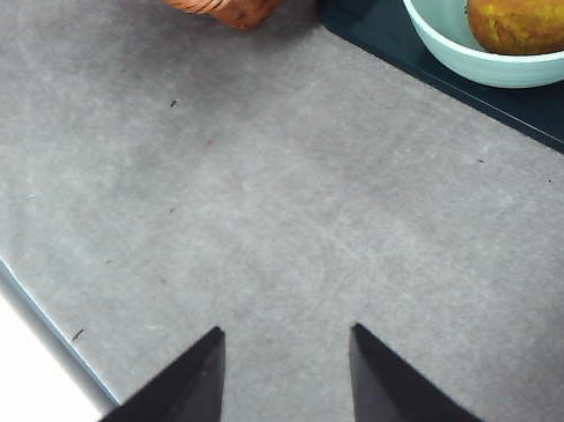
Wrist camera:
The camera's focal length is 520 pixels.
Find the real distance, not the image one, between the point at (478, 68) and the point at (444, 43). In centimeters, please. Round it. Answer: 2cm.
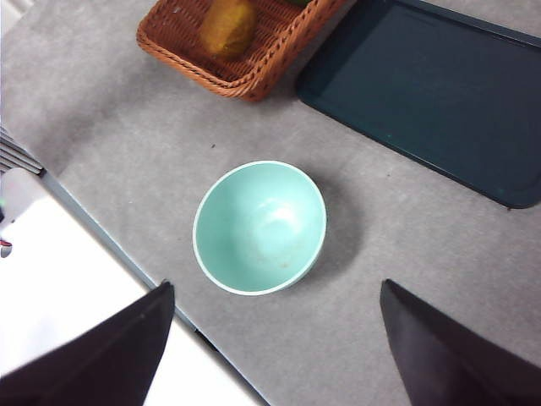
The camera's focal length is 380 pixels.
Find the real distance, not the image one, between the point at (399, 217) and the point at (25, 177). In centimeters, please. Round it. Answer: 47cm.
